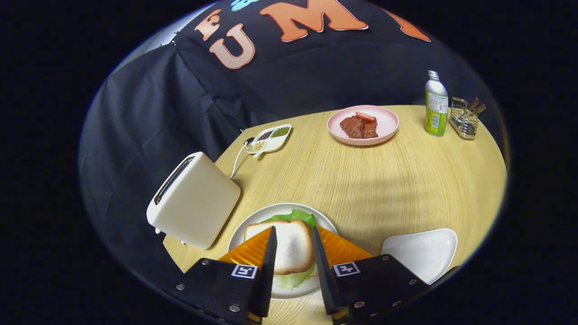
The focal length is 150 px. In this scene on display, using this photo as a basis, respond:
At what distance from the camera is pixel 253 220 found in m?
0.26

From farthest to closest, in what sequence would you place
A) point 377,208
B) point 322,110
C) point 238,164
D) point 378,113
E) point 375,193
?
point 322,110 → point 238,164 → point 378,113 → point 375,193 → point 377,208

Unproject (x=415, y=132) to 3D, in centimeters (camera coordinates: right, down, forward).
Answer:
(31.0, -10.6, 26.8)

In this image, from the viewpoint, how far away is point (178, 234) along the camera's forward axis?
0.642 feet

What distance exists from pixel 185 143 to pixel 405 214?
1097 millimetres

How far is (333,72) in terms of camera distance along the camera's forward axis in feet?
1.49

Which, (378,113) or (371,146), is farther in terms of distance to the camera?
(378,113)

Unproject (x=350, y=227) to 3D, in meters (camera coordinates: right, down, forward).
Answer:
(0.090, 0.107, 0.204)

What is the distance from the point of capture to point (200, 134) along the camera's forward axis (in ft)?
2.78

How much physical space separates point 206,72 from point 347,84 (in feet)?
2.79

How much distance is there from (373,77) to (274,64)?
432 millimetres

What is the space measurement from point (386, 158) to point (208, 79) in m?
1.07

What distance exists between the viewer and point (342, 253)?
86mm

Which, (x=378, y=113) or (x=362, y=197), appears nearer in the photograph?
(x=362, y=197)

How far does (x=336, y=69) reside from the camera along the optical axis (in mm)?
437

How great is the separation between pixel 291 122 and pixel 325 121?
0.529 feet

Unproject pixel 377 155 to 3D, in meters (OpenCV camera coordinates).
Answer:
(0.185, -0.033, 0.284)

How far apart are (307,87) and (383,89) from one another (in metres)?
0.33

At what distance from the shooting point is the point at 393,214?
0.18 meters

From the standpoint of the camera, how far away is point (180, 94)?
2.138 ft

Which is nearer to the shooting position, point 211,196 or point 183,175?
point 183,175

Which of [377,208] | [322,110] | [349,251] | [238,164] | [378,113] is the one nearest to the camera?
[349,251]

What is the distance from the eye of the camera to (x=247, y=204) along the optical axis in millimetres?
336
